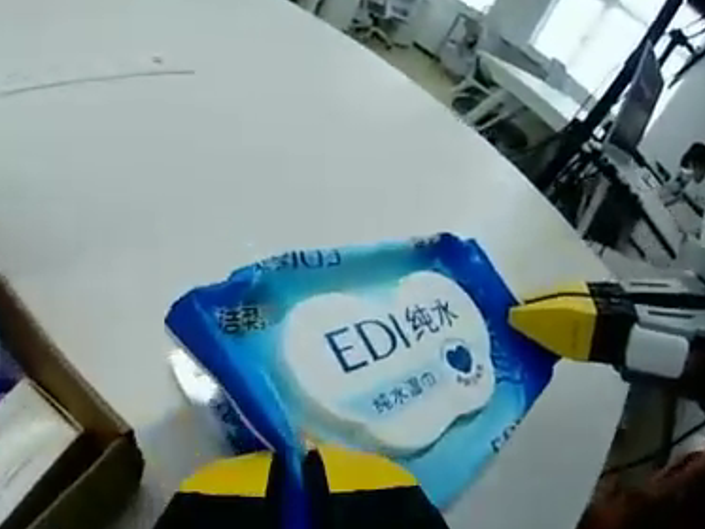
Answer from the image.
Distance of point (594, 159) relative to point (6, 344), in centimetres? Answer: approximately 83.9 centimetres
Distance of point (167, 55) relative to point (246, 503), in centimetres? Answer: approximately 48.0 centimetres
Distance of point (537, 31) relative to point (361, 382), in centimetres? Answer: approximately 512.6 centimetres
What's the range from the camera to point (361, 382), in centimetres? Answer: approximately 14.1 centimetres
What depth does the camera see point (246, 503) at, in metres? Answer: approximately 0.073 metres
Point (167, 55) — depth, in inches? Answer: approximately 15.4 inches
